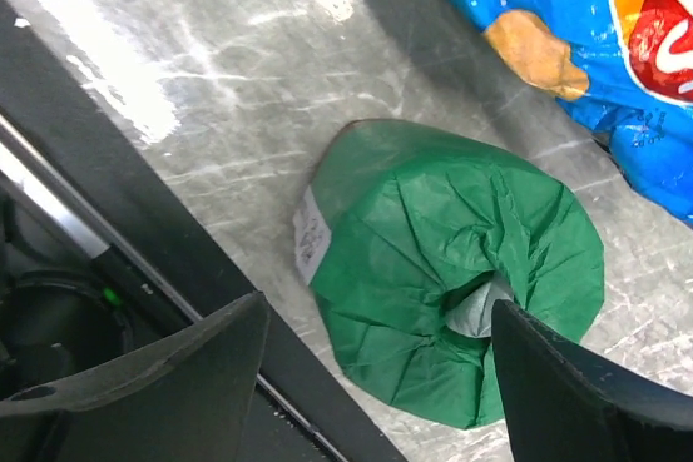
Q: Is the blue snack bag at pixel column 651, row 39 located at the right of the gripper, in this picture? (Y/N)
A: Y
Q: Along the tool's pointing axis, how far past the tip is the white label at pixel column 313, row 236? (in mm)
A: Something like 34 mm.
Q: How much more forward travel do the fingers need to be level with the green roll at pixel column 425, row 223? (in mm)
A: 24 mm.
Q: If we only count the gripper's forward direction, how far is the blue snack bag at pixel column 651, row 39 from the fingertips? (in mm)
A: Something like 108 mm.
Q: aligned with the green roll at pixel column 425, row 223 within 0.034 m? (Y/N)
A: Y
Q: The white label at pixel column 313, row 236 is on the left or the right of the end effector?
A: My answer: left.
